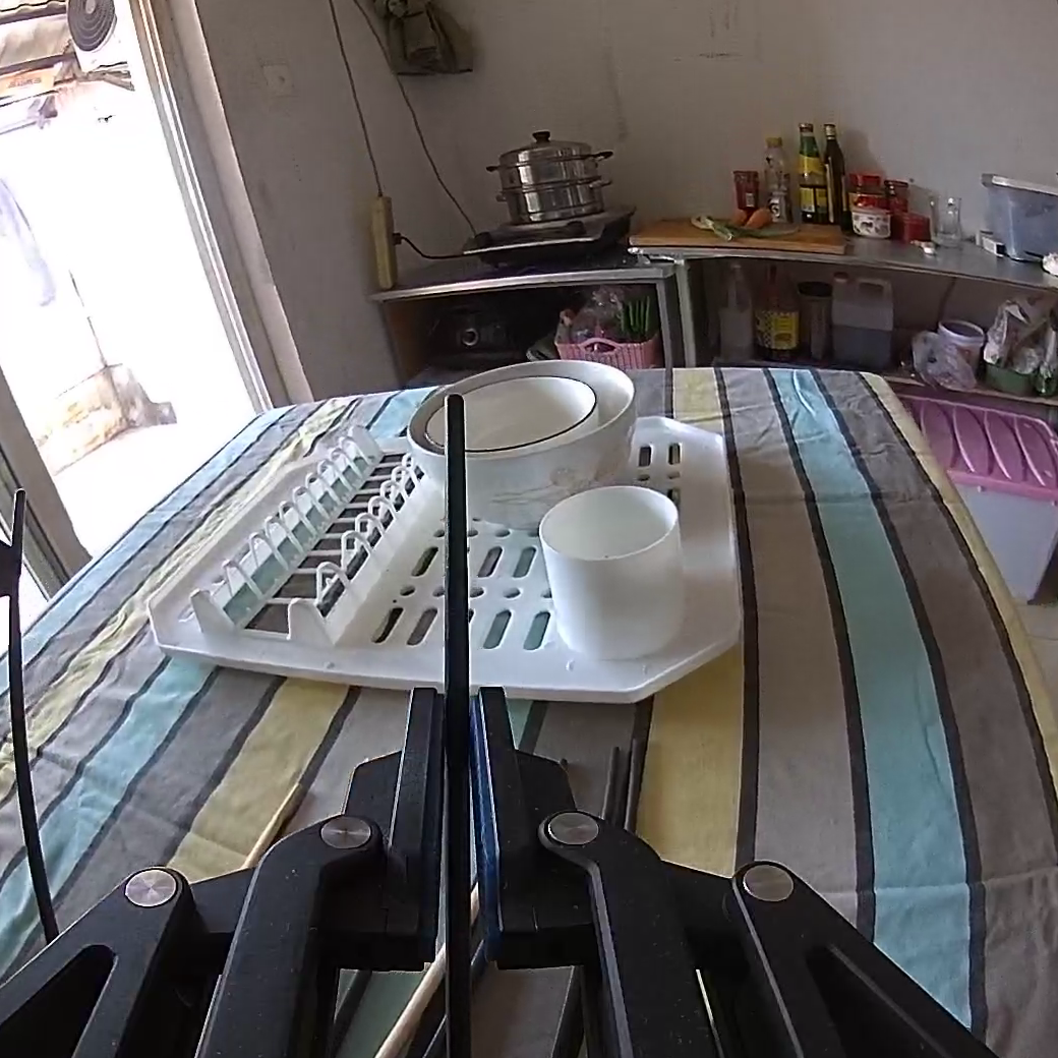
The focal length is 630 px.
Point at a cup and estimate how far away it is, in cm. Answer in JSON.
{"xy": [614, 568], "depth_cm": 26.6}
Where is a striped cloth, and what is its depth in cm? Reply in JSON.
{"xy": [874, 738], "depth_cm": 22.7}
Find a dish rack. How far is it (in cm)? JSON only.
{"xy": [320, 581], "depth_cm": 41.6}
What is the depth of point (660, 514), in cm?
29.3
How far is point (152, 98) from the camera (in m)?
0.991
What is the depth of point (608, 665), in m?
0.292
